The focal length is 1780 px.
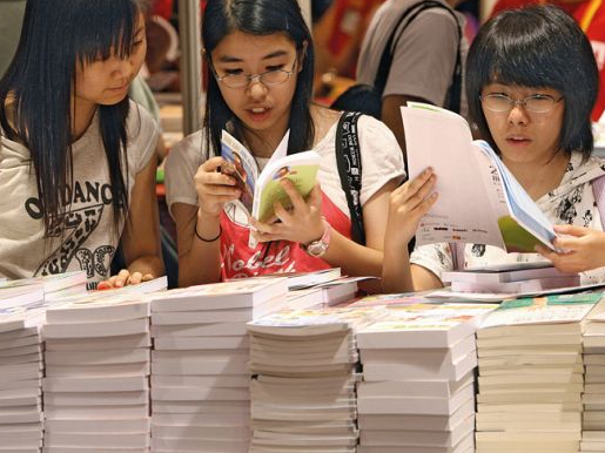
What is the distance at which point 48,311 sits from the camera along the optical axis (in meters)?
3.75

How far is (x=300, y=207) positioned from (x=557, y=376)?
1.06 metres

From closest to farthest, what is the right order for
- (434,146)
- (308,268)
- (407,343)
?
(407,343) < (434,146) < (308,268)

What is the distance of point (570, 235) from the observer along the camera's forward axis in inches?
152

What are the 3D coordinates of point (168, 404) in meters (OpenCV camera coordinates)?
(-0.28, 0.37, 3.68)

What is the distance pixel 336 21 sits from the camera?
849 centimetres

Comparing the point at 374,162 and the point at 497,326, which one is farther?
the point at 374,162

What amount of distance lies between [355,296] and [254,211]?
350mm

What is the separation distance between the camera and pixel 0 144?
4739mm

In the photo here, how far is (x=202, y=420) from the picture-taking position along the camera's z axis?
363 centimetres

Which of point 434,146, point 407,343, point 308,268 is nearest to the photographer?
point 407,343

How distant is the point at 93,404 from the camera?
3737 mm

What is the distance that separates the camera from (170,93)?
8.04 metres

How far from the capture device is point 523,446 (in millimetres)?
3347

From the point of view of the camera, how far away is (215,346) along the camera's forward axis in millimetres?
3595

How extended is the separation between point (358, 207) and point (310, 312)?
3.97 ft

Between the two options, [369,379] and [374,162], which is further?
[374,162]

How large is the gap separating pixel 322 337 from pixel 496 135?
1185mm

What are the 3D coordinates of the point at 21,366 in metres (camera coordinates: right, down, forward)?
(-0.60, 0.30, 3.78)

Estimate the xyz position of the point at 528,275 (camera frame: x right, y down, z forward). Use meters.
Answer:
(0.50, 0.11, 3.98)

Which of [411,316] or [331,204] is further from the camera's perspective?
[331,204]

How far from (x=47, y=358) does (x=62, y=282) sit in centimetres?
56

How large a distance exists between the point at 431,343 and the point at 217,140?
181 centimetres
